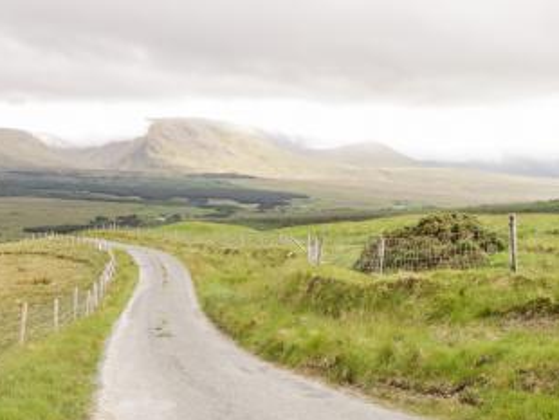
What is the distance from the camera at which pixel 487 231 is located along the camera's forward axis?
37.0 metres

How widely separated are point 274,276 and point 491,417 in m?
23.7

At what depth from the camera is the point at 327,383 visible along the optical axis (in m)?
20.0

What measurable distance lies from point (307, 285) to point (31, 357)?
520 inches

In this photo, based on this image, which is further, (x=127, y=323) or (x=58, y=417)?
(x=127, y=323)

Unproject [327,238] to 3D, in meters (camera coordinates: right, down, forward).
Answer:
(4.81, 3.13, 74.39)

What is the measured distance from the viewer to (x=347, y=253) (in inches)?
2018

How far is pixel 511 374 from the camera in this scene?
53.2ft

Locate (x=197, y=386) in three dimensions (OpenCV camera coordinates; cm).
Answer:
(-233, 495, 1939)

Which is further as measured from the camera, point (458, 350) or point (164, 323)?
point (164, 323)

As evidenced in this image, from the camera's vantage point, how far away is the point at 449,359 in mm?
17968

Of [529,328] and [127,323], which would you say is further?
[127,323]

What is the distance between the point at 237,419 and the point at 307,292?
15.0 meters

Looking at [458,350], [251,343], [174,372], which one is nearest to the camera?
[458,350]

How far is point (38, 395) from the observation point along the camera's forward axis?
1594cm

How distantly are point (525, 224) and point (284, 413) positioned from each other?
1643 inches

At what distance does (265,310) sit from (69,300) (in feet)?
80.0

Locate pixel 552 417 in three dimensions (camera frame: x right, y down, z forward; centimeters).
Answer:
(529, 408, 1427)

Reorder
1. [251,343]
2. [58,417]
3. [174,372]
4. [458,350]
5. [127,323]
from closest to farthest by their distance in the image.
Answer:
[58,417] < [458,350] < [174,372] < [251,343] < [127,323]

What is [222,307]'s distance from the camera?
37316 millimetres

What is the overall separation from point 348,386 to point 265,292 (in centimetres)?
1656

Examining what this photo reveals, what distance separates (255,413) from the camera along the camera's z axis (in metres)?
15.9

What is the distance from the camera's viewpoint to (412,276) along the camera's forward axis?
25109 millimetres
